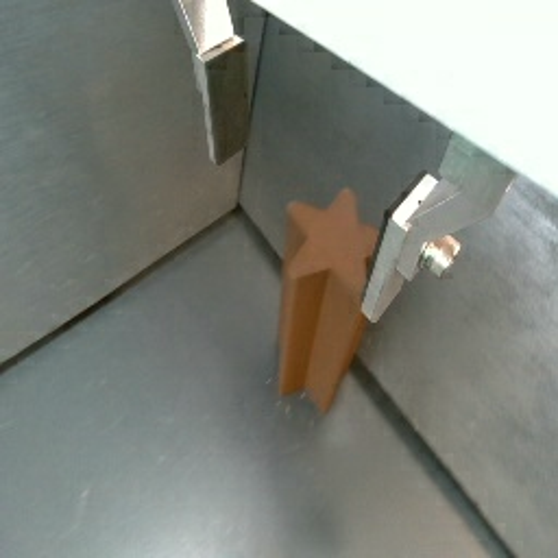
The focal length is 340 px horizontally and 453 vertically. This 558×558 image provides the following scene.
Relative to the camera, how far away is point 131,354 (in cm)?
24.1

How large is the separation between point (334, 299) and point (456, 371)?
9.8 centimetres

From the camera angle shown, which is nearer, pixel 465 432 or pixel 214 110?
pixel 214 110

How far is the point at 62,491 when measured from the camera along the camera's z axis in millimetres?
199

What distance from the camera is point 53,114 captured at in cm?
22.8

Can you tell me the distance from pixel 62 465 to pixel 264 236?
189 mm

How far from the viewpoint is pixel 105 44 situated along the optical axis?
0.24 m

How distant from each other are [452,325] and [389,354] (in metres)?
0.04

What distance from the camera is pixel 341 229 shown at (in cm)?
16.5

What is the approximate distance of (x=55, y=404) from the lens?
0.22 metres

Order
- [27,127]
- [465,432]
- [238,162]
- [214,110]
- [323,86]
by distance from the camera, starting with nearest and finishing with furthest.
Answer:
1. [214,110]
2. [465,432]
3. [27,127]
4. [323,86]
5. [238,162]

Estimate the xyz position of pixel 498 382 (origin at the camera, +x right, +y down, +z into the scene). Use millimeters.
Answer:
(129, 43, 193)

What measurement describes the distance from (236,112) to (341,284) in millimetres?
71

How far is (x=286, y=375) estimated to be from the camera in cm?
21.1

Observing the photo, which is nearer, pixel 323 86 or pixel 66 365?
pixel 66 365

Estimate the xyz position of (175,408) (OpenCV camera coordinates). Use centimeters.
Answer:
(-6.4, 6.3, 22.5)

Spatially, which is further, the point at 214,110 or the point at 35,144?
the point at 35,144

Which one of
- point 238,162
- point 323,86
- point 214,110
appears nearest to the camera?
point 214,110

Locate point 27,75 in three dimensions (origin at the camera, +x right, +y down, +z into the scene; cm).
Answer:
(-15.9, -10.0, 21.9)

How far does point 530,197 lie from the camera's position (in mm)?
192

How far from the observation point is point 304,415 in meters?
0.23

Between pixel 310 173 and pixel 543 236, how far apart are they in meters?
0.15

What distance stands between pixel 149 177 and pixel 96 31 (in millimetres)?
81
